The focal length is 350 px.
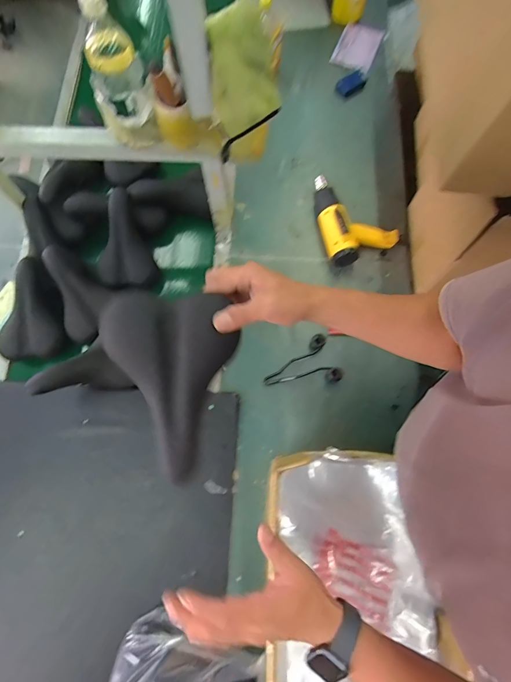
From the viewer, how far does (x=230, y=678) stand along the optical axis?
1.994 ft

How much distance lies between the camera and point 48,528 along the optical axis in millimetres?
761

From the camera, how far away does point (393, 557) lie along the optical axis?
2.284 ft

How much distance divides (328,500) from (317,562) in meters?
0.117

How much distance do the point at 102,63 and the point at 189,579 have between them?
0.960 m

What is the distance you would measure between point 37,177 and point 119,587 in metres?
1.099

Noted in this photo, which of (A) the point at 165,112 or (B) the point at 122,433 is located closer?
(A) the point at 165,112

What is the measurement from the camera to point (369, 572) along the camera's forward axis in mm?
690

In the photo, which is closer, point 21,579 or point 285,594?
point 285,594

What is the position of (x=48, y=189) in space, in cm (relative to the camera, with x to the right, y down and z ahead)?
(-52.7, -38.5, 88.5)

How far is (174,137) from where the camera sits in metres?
0.698

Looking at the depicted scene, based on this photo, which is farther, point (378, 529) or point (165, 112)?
point (378, 529)

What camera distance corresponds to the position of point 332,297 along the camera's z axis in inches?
17.26

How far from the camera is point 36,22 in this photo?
4.188ft

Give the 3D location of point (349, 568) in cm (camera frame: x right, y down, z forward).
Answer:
(18.6, 45.2, 69.0)

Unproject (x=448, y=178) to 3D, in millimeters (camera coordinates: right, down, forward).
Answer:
(588, -496, 1058)

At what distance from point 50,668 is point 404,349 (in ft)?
3.134

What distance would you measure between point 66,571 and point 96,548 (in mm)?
80

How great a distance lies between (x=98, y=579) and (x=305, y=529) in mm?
463

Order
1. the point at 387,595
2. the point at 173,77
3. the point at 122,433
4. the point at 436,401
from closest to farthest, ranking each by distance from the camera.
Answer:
the point at 436,401
the point at 173,77
the point at 387,595
the point at 122,433

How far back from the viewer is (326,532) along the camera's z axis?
0.715 meters

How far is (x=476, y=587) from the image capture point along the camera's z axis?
26.4 cm

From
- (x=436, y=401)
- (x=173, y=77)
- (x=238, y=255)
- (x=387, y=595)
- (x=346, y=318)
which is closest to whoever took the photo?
(x=436, y=401)
